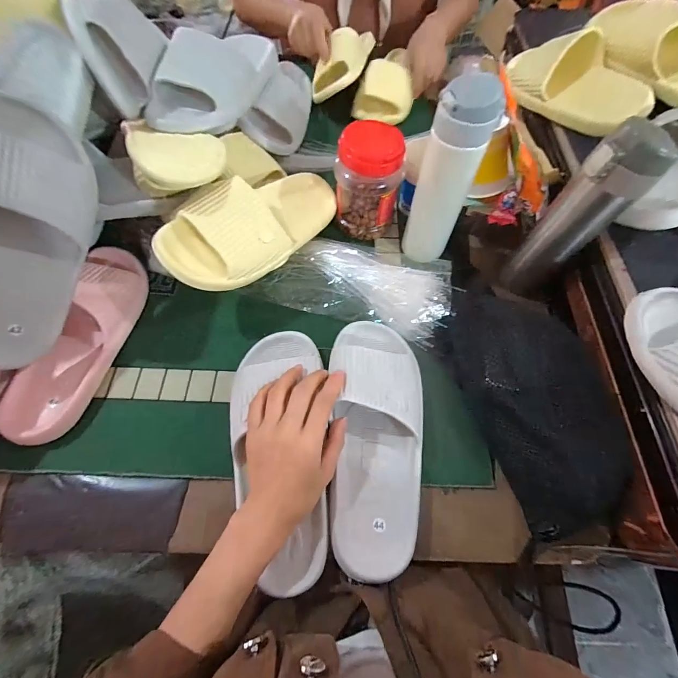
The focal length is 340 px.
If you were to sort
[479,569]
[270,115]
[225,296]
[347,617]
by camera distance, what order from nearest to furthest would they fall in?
[347,617], [479,569], [225,296], [270,115]

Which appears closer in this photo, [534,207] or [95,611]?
[534,207]

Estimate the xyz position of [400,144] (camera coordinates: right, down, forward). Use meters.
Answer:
(0.079, -0.251, 0.441)

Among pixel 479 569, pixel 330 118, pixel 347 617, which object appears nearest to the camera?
pixel 347 617

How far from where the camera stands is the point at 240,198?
39.6 cm

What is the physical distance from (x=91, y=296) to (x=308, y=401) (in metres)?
0.289

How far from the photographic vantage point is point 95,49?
0.400 meters

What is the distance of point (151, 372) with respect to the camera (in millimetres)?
430

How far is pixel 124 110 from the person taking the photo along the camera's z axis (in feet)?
1.441

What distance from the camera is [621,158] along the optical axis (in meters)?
0.324

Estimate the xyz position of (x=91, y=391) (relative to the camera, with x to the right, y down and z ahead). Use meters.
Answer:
(-0.294, 0.062, 0.409)

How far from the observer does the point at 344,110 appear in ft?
2.252

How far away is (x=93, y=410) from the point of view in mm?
403

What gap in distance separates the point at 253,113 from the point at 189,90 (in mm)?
143

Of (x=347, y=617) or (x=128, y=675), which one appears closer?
(x=128, y=675)

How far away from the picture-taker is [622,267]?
39.6 centimetres

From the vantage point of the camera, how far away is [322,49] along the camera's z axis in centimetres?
66.7

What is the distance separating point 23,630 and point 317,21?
107.3 cm

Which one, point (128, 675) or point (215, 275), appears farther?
point (215, 275)

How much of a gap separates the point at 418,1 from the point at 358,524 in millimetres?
1068

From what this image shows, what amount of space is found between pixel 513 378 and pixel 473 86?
311 mm

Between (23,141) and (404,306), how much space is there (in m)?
0.426

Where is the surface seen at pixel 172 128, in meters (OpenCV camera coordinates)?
(-0.221, -0.281, 0.456)
